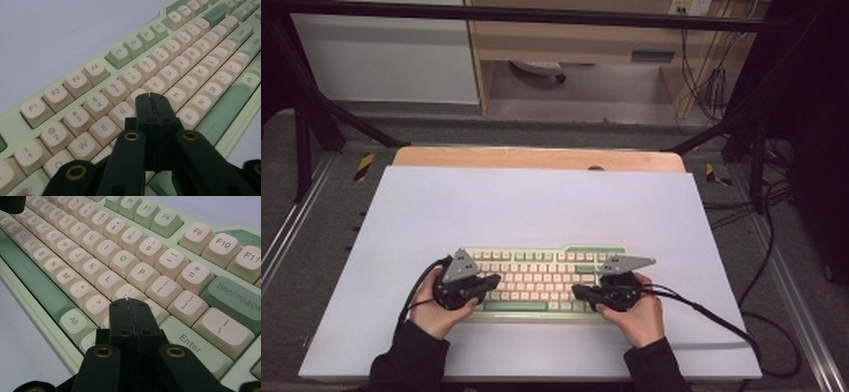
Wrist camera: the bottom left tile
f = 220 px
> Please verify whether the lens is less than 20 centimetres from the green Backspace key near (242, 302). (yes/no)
Yes
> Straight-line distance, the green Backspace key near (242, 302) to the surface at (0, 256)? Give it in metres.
About 0.20 metres
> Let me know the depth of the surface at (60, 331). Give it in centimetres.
About 14 centimetres
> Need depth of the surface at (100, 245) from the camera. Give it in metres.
About 0.17 metres
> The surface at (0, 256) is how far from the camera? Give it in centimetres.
About 20 centimetres
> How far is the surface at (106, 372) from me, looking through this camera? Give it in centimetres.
About 6 centimetres
